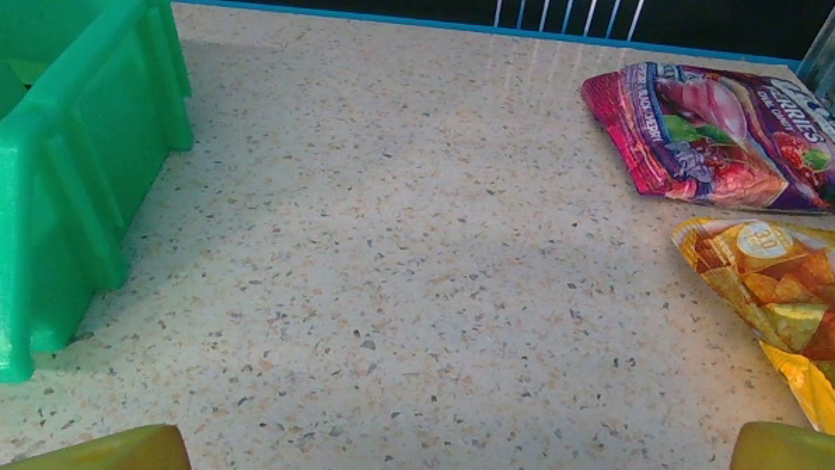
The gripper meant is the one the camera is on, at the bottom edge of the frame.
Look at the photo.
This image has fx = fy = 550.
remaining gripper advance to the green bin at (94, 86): 12 cm
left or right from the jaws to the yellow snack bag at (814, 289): right
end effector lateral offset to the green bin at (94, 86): left: 12 cm
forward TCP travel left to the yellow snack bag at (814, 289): 11 cm
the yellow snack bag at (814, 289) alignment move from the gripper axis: right: 14 cm / down: 3 cm
